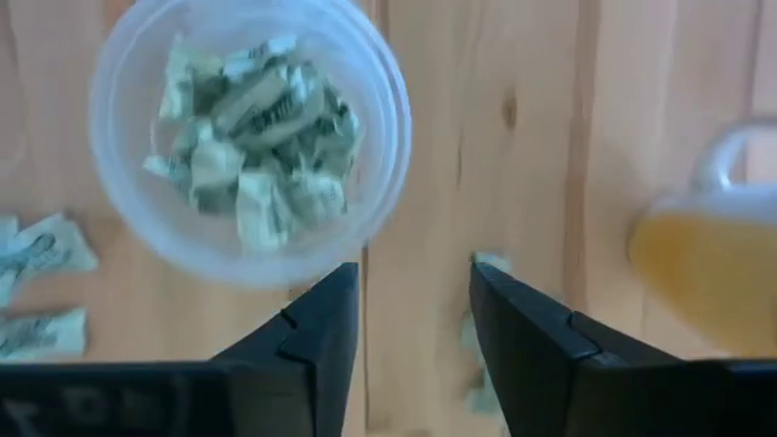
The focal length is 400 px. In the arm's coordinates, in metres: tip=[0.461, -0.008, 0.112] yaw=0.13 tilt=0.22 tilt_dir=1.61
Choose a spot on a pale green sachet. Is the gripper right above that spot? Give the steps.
Pale green sachet: pixel (41, 335)
Spot straight below the gripper: (400, 221)
Offset right in the picture ≈ -0.199 m
Offset up in the picture ≈ -0.064 m
Picture right, in the arm's axes = (cos(yaw), sin(yaw)) = (cos(0.13), sin(0.13)) = (0.992, 0.130)
Picture up, in the arm's axes = (-sin(yaw), cos(yaw)) = (-0.130, 0.992)
Move = offset right * picture right + offset up * picture up = -0.199 * (0.992, 0.130) + (-0.064) * (-0.130, 0.992) = (-0.189, -0.089) m
New position = tip + move = (0.461, -0.008) + (-0.189, -0.089) = (0.272, -0.097) m
Distance to move = sqrt((-0.189)^2 + (-0.089)^2) = 0.209 m
Lined up (within 0.02 m)? 0.209 >= 0.02, so no
